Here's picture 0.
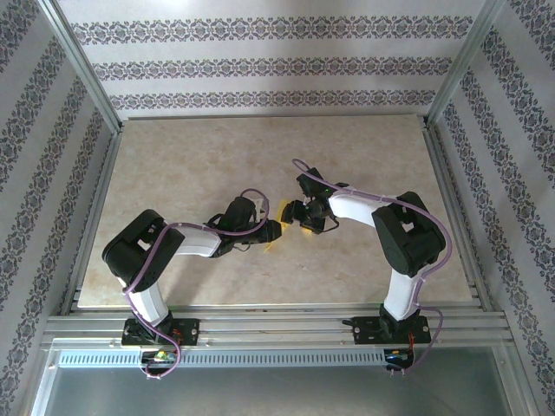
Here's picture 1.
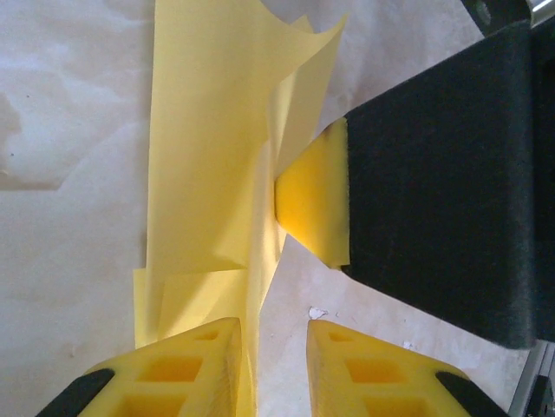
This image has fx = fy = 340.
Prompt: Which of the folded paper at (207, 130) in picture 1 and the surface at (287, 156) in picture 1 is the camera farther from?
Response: The surface at (287, 156) in picture 1.

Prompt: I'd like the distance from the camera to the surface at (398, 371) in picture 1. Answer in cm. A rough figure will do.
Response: 7 cm.

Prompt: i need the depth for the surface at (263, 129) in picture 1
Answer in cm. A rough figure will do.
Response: 13 cm.

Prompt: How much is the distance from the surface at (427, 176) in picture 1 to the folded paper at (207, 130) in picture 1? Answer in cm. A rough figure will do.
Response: 7 cm.

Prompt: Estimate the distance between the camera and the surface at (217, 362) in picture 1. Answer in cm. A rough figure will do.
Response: 7 cm.

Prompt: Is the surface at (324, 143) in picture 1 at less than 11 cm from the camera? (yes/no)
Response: Yes.

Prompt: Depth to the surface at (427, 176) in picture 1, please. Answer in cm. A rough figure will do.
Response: 6 cm.

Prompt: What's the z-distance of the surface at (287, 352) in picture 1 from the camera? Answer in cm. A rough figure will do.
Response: 13 cm.

